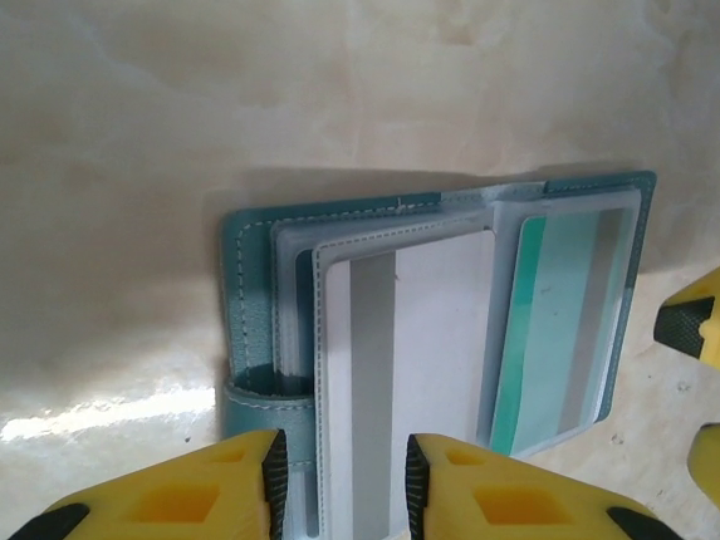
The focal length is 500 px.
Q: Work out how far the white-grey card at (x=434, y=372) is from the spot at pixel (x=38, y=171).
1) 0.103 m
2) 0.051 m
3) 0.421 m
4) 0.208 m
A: 1) 0.103 m
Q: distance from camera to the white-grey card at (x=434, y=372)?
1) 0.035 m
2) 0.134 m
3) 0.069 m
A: 2) 0.134 m
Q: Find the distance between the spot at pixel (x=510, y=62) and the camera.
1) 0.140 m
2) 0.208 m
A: 1) 0.140 m
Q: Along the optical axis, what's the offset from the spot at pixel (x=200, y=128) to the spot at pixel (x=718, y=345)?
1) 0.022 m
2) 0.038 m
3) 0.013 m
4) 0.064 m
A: 4) 0.064 m
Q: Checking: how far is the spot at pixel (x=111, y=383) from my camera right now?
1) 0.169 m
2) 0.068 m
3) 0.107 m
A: 3) 0.107 m
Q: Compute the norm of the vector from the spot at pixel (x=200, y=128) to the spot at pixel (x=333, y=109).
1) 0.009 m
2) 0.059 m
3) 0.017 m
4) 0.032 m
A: 4) 0.032 m
